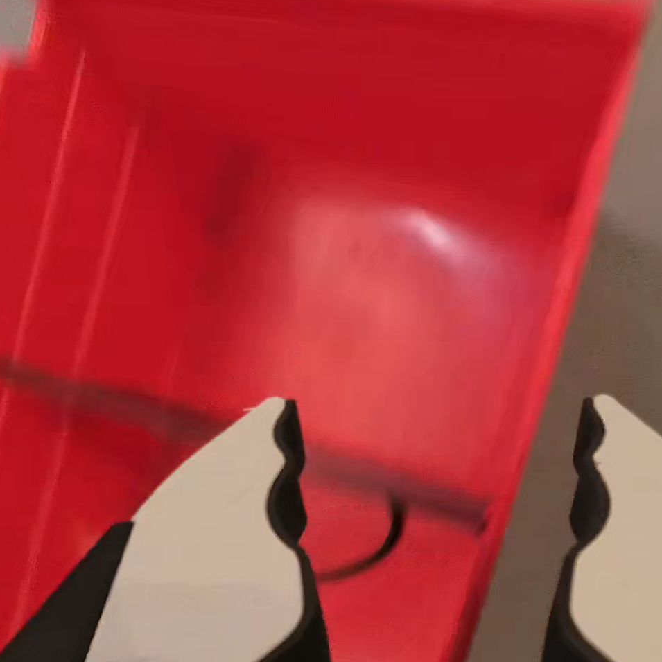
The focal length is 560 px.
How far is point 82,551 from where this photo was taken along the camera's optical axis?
0.281 meters

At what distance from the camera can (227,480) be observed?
0.099 metres

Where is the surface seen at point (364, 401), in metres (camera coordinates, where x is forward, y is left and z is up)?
(0.263, -0.018, -0.036)

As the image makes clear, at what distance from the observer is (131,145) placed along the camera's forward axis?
282 millimetres

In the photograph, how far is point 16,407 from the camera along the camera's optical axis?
253 mm

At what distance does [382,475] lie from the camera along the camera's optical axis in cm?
18.1

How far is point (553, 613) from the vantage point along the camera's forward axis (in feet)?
0.212

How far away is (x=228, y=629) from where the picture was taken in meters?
0.069

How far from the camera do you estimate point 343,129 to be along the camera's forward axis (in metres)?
0.256

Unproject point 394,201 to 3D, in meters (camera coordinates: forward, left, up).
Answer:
(0.276, -0.032, 0.055)

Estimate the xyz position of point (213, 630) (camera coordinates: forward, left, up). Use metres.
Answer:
(0.069, 0.015, -0.039)

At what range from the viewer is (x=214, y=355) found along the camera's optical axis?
0.305 metres
